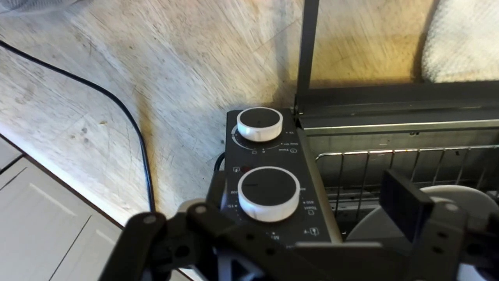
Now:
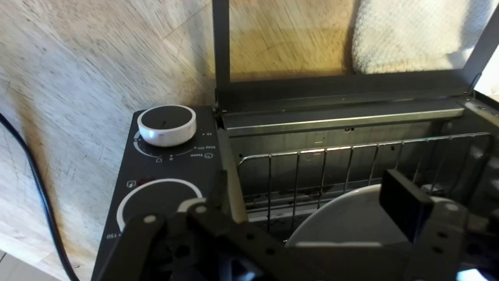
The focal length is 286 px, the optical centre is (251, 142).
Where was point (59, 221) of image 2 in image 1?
[156, 198]
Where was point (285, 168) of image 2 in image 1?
[352, 165]
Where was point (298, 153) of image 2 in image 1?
[368, 152]
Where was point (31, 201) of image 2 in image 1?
[138, 180]
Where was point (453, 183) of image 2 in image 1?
out of view
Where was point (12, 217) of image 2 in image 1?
[123, 192]
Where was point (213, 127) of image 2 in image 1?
[293, 126]
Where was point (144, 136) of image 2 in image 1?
[242, 132]
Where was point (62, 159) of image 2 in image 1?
[165, 147]
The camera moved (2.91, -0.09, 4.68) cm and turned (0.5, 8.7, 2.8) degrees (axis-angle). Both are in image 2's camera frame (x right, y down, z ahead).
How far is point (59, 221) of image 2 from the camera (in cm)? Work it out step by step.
In image 1: (156, 198)
Lens distortion: small
Without the rotation = (156, 198) rotated by (-0.5, -8.7, -2.8) degrees = (108, 210)
Disparity in x = 108 − 59 = 49 px
Pixels from centre = 108 − 251 = -143 px
Depth = (focal length × move right − pixels from centre × move ahead) / disparity = (286 × 2.91 − (-143) × 4.68) / 49 = (832.26 − (-669.24)) / 49 = 1501.5 / 49 = 30.6 cm
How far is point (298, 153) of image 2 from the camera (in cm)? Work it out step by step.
In image 1: (368, 152)
Lens distortion: small
Without the rotation = (368, 152) rotated by (-0.5, -8.7, -2.8) degrees = (320, 150)
Disparity in x = 320 − 298 = 22 px
Pixels from centre = 320 − 251 = 69 px
Depth = (focal length × move right − pixels from centre × move ahead) / disparity = (286 × 2.91 − 69 × 4.68) / 22 = (832.26 − 322.92) / 22 = 509.34 / 22 = 23.2 cm
